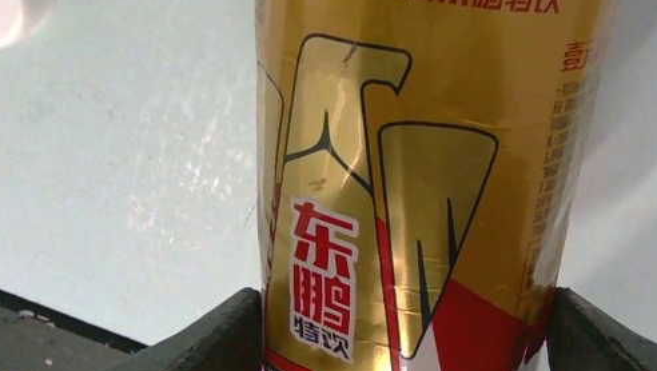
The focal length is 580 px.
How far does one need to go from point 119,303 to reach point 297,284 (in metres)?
0.164

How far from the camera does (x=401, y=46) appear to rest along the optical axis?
0.087 metres

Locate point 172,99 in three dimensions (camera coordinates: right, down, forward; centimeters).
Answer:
(-4.7, -2.6, 18.6)

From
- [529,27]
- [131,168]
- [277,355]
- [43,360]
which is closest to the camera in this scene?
[529,27]

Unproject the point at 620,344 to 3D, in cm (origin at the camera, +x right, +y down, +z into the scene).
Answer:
(5.1, 2.8, 9.3)

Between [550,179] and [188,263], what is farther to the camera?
[188,263]

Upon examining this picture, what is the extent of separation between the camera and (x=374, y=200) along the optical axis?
0.316ft

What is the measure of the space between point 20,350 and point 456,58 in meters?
0.268

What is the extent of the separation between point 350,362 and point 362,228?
2.9cm

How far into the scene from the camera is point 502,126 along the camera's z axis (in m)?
0.090

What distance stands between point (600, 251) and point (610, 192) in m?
0.026

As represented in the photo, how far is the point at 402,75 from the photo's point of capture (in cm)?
8.8

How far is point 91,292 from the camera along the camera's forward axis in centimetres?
24.9

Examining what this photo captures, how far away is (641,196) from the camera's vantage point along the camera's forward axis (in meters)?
0.173

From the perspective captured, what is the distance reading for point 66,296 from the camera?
25.4 centimetres

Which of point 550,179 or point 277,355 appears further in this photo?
point 277,355

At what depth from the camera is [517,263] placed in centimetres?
10.2

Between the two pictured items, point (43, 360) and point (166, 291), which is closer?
point (166, 291)

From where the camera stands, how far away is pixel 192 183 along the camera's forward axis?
205 mm

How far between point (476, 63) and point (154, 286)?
189mm

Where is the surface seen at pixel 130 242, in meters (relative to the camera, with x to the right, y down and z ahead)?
(-0.074, 0.022, 0.227)

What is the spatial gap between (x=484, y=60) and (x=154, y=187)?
0.491 feet

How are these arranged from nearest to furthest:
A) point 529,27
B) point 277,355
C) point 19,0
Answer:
point 529,27
point 277,355
point 19,0
